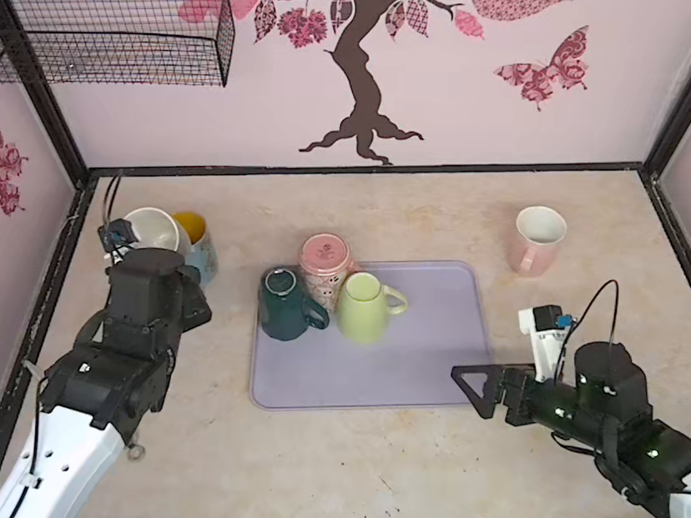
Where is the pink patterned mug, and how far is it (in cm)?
(533, 246), 98.7 cm
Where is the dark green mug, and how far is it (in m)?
(288, 311), 0.944 m
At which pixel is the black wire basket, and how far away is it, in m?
(108, 19), 0.964 m
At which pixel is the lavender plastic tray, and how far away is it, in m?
(442, 325), 1.001 m
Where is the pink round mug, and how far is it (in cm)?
(327, 261), 96.0 cm
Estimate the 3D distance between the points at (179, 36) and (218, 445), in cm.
58.6
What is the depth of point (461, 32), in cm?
105.8
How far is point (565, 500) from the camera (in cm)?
83.8
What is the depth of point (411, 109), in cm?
119.4
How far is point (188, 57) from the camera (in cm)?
86.6
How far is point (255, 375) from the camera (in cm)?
95.3
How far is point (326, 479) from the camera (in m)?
0.861
